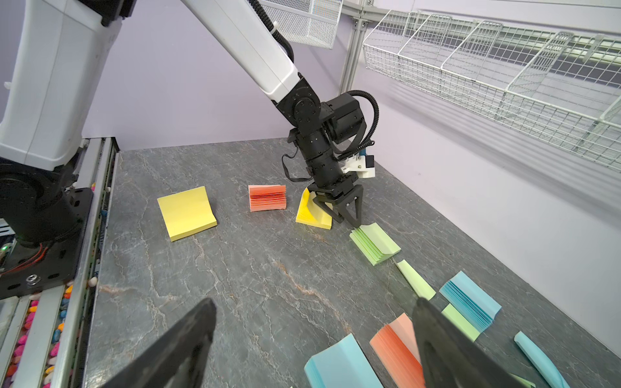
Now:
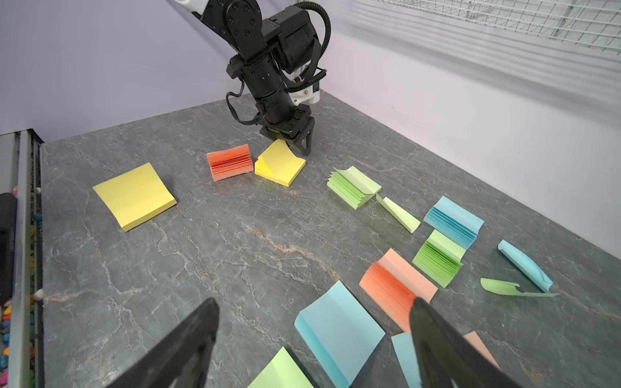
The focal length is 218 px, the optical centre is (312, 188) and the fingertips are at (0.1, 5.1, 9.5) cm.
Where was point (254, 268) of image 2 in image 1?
[274, 301]
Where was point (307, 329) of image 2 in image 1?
[316, 376]
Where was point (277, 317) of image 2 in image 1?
[288, 356]
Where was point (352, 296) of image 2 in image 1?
[362, 353]
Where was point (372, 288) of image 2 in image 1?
[382, 349]
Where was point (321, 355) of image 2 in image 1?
out of view
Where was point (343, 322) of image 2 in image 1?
[350, 377]
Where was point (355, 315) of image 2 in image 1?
[363, 373]
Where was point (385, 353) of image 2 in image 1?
out of view
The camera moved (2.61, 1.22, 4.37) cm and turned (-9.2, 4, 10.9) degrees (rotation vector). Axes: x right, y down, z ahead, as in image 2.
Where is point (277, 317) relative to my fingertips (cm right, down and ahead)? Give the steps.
Match in image 1: (288, 356)
Lens distortion: small, but non-square pixels can throw off triangulation
Depth ≈ 26.6 cm
Right of the camera ≈ -4.3 cm
Down from the camera ≈ 14.7 cm
Offset = (right, down, depth) − fingertips = (-4.3, 14.7, 26.6) − (0.1, 5.1, 9.5) = (-4.4, 9.6, 17.1) cm
Between the fingers? no
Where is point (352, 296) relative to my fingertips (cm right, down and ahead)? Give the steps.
Match in image 1: (362, 353)
Lens distortion: small, but non-square pixels can throw off triangulation
Depth ≈ 27.8 cm
Right of the camera ≈ 5.2 cm
Down from the camera ≈ 12.9 cm
Offset = (right, down, depth) − fingertips = (5.2, 12.9, 27.8) − (0.1, 5.1, 9.5) = (5.1, 7.8, 18.3) cm
Between the fingers? no
